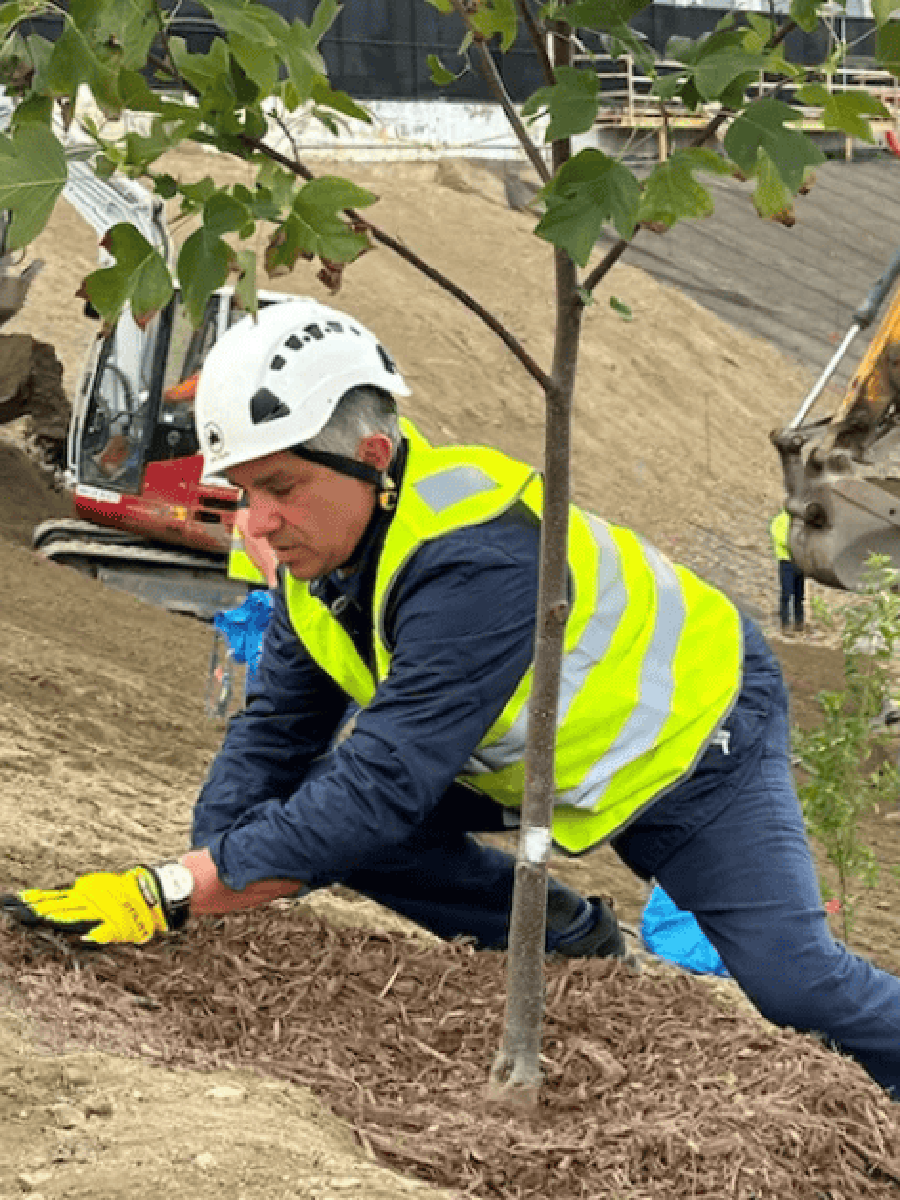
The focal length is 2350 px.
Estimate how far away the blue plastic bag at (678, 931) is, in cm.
564.8
